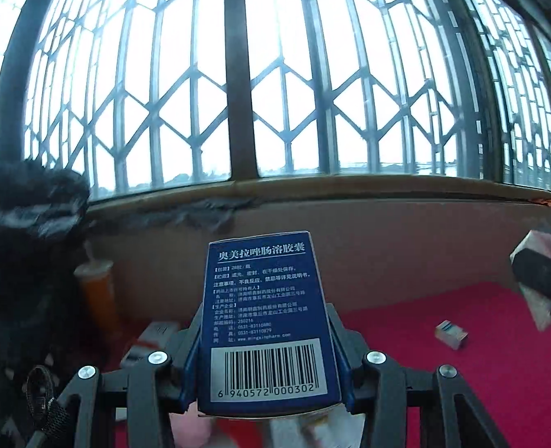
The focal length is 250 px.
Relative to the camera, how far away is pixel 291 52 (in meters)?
0.654

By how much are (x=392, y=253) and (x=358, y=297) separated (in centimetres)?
13.4

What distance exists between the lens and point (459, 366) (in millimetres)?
306

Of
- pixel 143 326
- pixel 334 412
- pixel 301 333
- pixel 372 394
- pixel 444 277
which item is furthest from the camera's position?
pixel 444 277

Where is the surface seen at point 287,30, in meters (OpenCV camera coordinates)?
(0.045, -0.628, 0.634)

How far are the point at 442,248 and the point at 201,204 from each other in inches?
23.84

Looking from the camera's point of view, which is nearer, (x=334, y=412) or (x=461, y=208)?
(x=334, y=412)

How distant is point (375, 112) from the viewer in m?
0.714

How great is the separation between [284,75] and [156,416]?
80.5 centimetres

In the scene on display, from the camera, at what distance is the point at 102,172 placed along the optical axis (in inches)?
27.36

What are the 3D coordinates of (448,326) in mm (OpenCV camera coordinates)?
(357, 200, 392)

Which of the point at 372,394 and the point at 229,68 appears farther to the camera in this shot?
the point at 229,68

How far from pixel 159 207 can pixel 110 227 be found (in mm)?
135

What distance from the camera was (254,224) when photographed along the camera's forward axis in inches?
20.38

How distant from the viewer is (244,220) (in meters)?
0.515

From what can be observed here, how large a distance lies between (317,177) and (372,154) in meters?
0.309

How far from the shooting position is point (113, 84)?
2.086 feet

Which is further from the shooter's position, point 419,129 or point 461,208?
point 419,129

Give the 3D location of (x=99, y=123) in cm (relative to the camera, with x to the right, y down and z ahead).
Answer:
(-59.9, -36.1, 66.0)

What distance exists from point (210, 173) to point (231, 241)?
2.124ft

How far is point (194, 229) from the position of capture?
511 millimetres

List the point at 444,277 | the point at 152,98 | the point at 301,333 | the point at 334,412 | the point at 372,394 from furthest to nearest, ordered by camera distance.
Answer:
1. the point at 152,98
2. the point at 444,277
3. the point at 334,412
4. the point at 301,333
5. the point at 372,394

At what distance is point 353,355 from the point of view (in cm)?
7.4
